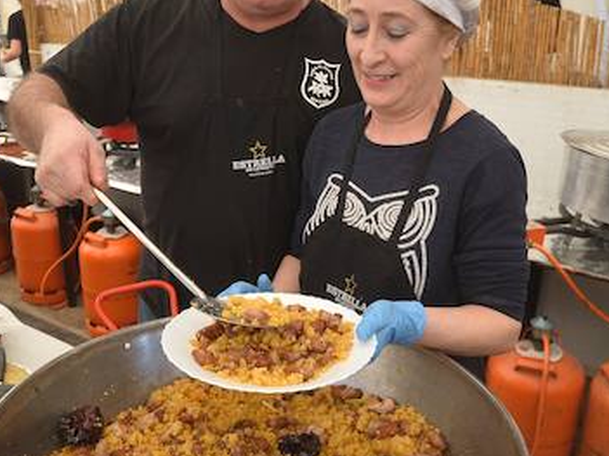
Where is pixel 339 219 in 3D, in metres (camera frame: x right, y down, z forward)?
(0.10, -0.03, 1.97)

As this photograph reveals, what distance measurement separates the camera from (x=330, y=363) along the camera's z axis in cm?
145

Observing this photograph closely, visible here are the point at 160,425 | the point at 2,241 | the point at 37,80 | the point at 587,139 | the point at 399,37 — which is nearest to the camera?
the point at 160,425

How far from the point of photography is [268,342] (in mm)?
1503

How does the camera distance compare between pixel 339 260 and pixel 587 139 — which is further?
pixel 587 139

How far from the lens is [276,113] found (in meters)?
2.21

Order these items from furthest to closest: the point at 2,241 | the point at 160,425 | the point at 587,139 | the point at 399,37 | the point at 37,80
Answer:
the point at 2,241
the point at 587,139
the point at 37,80
the point at 399,37
the point at 160,425

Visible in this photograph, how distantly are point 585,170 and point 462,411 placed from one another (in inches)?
82.5

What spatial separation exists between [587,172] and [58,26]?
7170 mm

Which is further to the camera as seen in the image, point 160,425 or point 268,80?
point 268,80

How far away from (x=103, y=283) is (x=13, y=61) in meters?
5.29

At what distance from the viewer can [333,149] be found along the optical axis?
2.06 m

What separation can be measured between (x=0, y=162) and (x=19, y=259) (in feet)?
4.19

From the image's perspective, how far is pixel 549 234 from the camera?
11.6 ft

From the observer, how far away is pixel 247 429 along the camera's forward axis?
149cm

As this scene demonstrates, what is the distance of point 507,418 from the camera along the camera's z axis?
1.20 m

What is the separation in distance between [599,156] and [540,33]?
5.90 feet

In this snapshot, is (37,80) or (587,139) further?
(587,139)

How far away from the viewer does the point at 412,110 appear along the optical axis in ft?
6.10

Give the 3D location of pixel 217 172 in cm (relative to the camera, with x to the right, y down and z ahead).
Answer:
(-31, -20, 221)

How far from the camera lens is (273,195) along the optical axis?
2275 millimetres

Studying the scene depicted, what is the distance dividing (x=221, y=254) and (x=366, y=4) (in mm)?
1020

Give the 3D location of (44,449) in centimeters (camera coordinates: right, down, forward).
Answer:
(-58, 49, 136)
